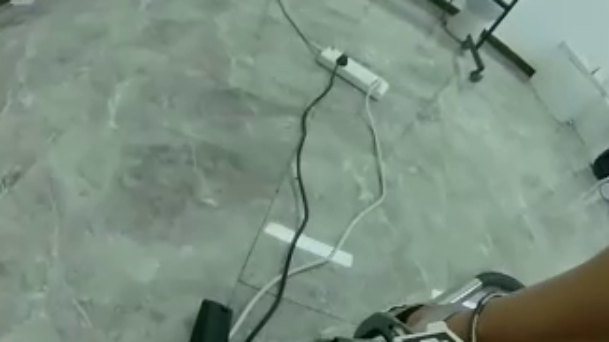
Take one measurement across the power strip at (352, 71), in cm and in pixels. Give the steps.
Actual span ≈ 24.0 cm
Edge pixels: (320, 50), (384, 93)
Span in pixels = √((384 − 320)² + (93 − 50)²) = 77 px
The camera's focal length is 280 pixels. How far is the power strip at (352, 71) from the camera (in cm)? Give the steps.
Depth = focal length × actual span / span in pixels = 280 × 24.0 / 77 = 87.3 cm
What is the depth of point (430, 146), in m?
0.835
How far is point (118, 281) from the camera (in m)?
0.339
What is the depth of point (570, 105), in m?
1.868
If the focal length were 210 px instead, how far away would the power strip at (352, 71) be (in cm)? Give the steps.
Depth = focal length × actual span / span in pixels = 210 × 24.0 / 77 = 65.5 cm
